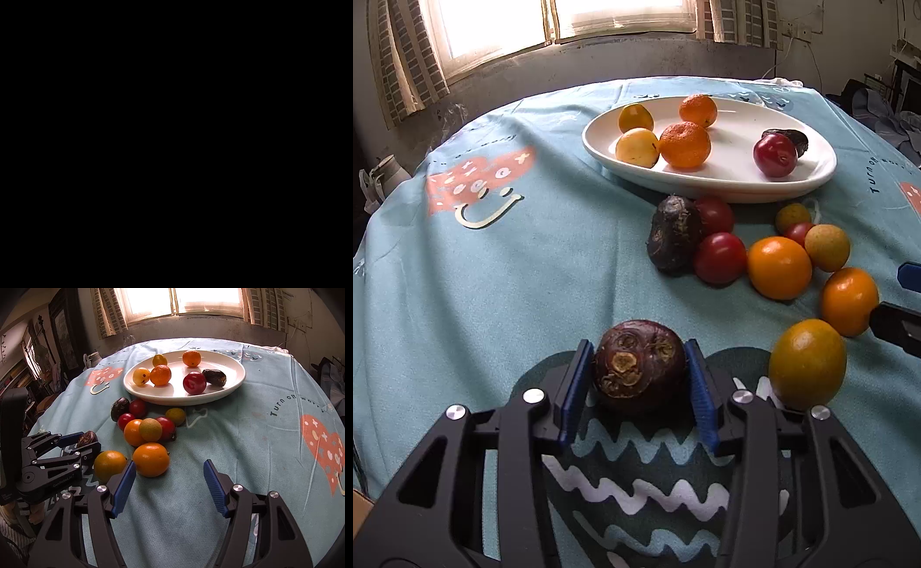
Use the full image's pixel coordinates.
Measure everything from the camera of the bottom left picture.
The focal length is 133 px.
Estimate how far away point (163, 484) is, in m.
0.133
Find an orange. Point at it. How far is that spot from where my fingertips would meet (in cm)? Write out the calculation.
Where the fingertips would meet: at (171, 465), depth: about 12.9 cm
Orange: at (151, 459), depth: about 12.6 cm
Ahead = object depth - fingertip depth = 12.6 - 12.9 = -0.3 cm
Right of the fingertips: about -2.0 cm
Down from the fingertips: about -0.6 cm
Straight-line distance = sqrt(ahead^2 + right^2 + down^2) = sqrt((-0.3)^2 + (-2.0)^2 + (-0.6)^2) = 2.1 cm
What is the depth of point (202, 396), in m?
0.166
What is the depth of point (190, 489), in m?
0.124
